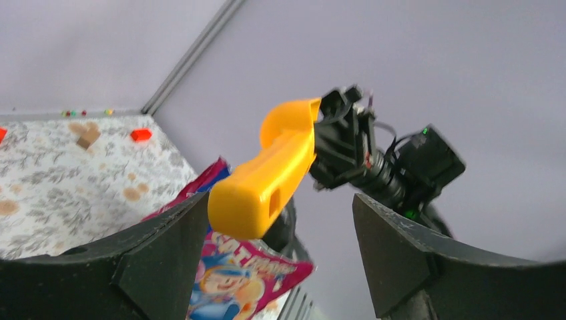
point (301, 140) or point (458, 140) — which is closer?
point (301, 140)

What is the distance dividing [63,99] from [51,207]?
28.1 centimetres

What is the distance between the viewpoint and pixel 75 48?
1.858 ft

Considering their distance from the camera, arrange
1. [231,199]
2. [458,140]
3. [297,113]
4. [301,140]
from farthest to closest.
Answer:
[458,140] > [297,113] > [301,140] > [231,199]

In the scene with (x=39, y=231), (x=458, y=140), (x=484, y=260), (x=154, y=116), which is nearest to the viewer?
(x=484, y=260)

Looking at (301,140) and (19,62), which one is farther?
(19,62)

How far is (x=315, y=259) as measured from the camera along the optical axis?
2.858ft

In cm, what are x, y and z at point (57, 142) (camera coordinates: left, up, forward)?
(49.1, 4.5, 61.5)

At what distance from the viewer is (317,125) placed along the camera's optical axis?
0.307m

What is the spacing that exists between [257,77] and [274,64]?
6.1 centimetres

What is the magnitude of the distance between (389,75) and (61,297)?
2.478 ft

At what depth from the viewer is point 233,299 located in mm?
458

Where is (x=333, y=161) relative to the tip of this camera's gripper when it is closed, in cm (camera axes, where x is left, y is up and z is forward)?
(-5.3, 2.0, 14.8)

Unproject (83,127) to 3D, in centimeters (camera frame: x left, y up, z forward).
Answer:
(48.9, 8.8, 69.0)

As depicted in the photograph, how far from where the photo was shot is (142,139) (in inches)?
31.58

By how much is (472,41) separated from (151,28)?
28.81 inches

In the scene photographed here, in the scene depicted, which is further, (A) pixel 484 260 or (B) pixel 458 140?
(B) pixel 458 140

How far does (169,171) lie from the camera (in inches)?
32.16

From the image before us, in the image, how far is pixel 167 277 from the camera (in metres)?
0.096

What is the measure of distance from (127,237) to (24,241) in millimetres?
540

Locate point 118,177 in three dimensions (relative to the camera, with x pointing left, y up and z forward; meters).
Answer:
(0.391, -0.034, 0.671)

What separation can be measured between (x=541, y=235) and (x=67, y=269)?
90.8 cm

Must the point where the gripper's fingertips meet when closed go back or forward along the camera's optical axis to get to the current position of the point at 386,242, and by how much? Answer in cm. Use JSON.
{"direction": "back", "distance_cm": 4.8}

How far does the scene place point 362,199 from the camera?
0.443 ft

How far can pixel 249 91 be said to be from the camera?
826mm

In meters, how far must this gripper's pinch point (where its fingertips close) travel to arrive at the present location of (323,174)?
0.171

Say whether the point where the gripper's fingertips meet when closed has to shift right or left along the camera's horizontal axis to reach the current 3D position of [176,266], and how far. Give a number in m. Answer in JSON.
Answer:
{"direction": "left", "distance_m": 0.037}
